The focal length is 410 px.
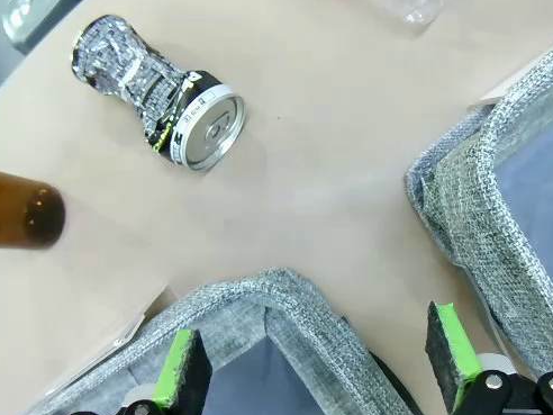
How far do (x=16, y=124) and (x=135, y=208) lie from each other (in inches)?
6.39

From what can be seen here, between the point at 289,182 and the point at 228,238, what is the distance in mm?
53

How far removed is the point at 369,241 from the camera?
242 mm

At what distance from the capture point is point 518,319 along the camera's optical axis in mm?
150

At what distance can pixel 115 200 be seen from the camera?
0.28 m

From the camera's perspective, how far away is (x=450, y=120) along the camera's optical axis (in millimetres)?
241

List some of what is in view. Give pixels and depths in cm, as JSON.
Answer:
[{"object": "silver can", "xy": [155, 92], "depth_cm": 23.5}]

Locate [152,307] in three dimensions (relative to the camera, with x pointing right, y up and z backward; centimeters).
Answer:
(-8.6, -6.8, -26.6)

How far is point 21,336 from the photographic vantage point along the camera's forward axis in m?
0.29

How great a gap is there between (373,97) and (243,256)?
0.13m

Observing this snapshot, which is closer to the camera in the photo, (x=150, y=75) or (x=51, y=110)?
(x=150, y=75)

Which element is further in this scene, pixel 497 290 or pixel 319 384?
pixel 319 384

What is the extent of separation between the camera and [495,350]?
8.54 inches

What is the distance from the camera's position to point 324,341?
0.17m

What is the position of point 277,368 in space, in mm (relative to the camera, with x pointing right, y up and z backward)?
(0, -100, -242)

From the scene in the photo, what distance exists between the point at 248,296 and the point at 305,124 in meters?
0.13

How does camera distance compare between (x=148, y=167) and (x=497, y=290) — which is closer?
(x=497, y=290)

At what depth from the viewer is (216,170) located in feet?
0.88
